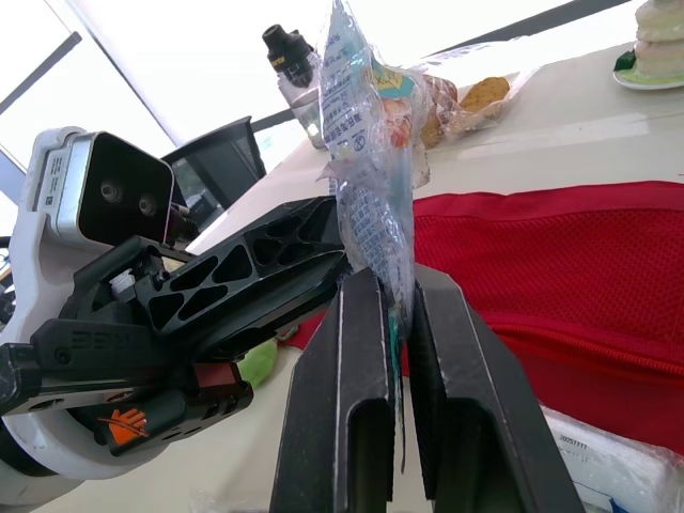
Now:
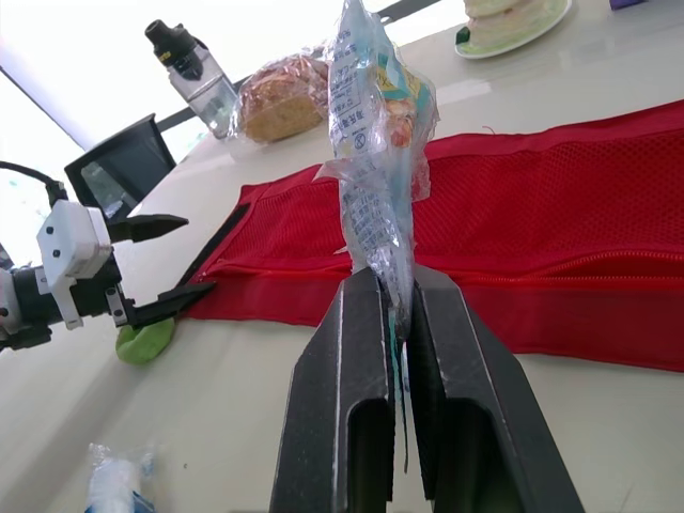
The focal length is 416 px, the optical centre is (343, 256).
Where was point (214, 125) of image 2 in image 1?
[314, 134]
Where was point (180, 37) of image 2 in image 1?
[295, 44]
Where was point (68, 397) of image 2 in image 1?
hidden
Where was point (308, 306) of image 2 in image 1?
hidden
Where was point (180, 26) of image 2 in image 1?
[296, 32]
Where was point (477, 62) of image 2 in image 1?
[644, 94]
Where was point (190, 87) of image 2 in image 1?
[298, 93]
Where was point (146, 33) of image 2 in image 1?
[264, 37]
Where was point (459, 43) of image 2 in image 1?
[618, 69]
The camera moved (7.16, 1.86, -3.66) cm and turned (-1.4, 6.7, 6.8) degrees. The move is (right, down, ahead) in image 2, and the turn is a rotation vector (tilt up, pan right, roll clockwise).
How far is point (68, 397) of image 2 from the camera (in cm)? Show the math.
In image 1: hidden, so can't triangulate
Depth ~ 39.8 cm
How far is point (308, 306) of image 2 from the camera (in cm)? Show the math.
In image 1: hidden, so can't triangulate
Depth ~ 30.2 cm
